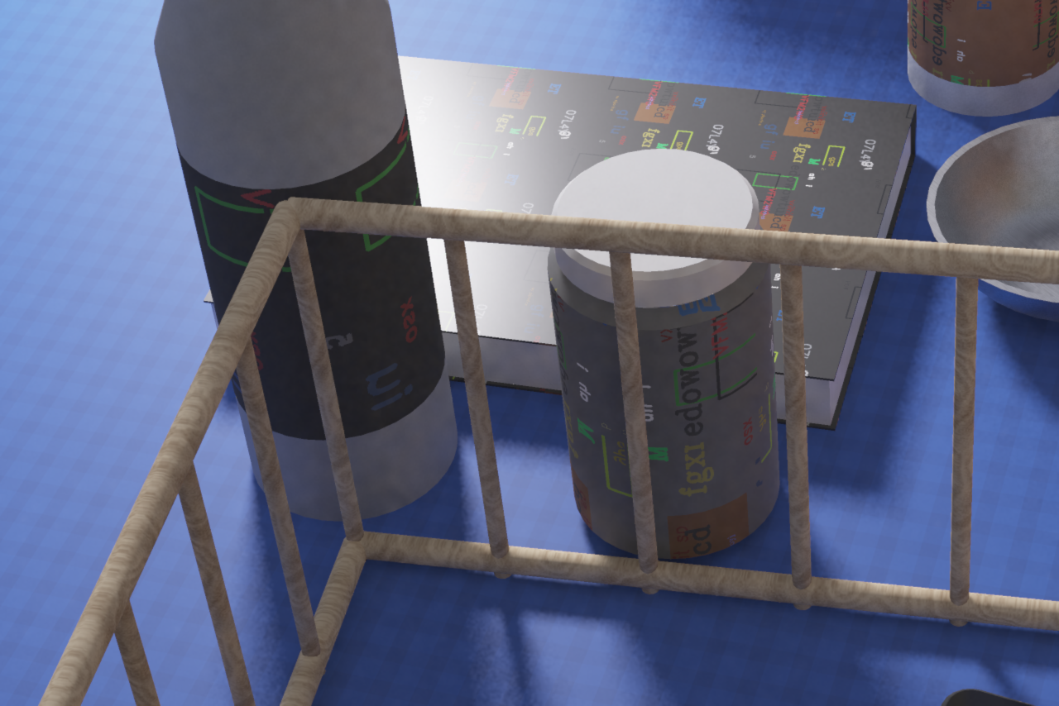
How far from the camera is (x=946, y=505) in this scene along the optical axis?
880mm

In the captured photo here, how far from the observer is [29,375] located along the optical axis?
0.978 metres

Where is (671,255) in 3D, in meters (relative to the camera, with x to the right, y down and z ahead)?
(0.042, -0.029, 0.758)

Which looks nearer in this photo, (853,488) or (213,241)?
(213,241)

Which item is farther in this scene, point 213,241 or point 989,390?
point 989,390

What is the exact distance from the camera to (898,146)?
99.2 centimetres

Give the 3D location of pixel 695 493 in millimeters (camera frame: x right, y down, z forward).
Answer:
(55, 47, 845)

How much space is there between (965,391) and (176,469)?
9.45 inches

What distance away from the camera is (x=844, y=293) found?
930mm

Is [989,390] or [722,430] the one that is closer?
[722,430]

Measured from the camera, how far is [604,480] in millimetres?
852

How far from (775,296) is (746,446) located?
105mm

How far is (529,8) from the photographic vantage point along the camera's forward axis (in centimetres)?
113.2

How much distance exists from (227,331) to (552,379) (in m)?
0.222

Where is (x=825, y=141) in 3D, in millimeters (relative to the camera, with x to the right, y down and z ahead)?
(116, -83, 998)

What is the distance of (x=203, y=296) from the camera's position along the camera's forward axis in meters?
1.003

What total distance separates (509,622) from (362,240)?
0.140m

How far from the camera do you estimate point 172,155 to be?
1075 millimetres

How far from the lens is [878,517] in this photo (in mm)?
879

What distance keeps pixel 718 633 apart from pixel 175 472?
8.88 inches

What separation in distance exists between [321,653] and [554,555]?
8.6cm
